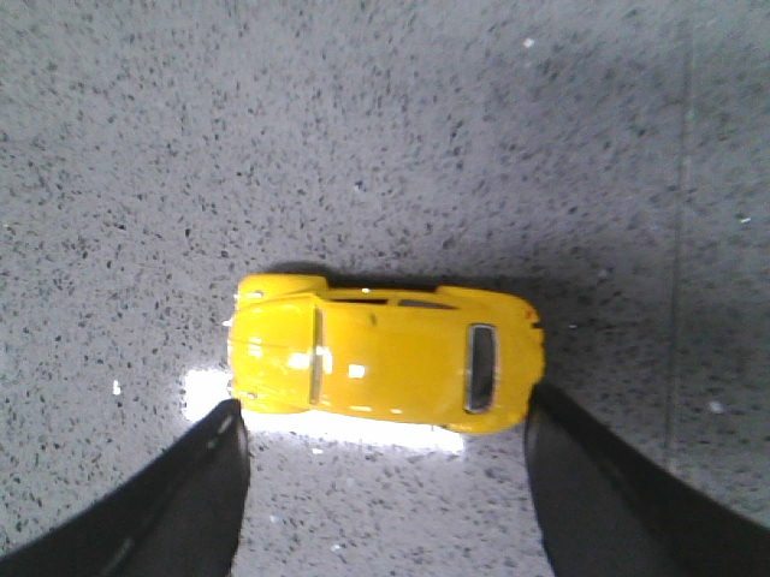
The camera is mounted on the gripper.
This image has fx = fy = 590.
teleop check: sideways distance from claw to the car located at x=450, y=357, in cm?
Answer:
Right by 1.7 centimetres
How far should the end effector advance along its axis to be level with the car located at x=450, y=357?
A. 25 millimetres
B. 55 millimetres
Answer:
B
